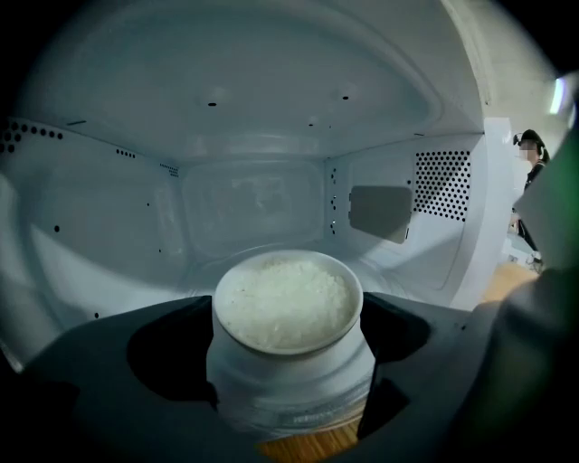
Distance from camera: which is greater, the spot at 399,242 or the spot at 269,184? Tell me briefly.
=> The spot at 269,184 is further.
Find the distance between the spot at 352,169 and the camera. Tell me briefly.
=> The depth is 203 millimetres.
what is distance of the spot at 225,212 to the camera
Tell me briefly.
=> Depth: 224 millimetres.
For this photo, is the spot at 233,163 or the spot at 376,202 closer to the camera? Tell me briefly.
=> Going with the spot at 376,202.
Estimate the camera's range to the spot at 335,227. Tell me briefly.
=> The depth is 272 millimetres.
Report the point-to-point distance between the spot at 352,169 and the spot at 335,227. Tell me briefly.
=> Estimated: 117 millimetres.
